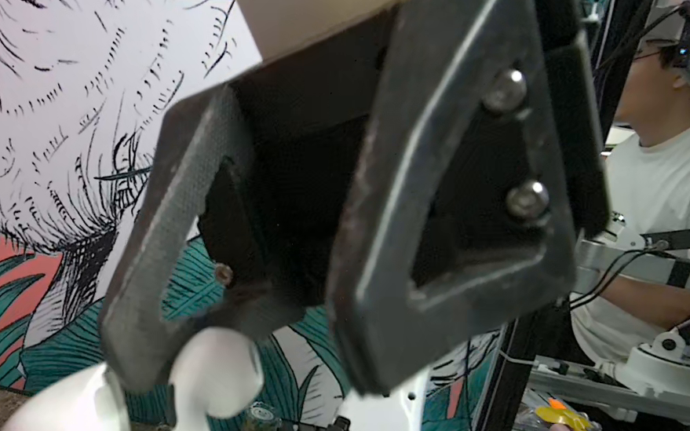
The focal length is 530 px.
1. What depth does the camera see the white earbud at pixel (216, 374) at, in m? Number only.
0.097
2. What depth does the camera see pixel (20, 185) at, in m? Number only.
0.641
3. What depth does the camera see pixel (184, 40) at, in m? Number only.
0.661
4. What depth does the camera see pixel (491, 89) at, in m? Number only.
0.117
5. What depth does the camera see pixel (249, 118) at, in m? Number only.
0.146
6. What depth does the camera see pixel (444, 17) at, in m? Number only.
0.110
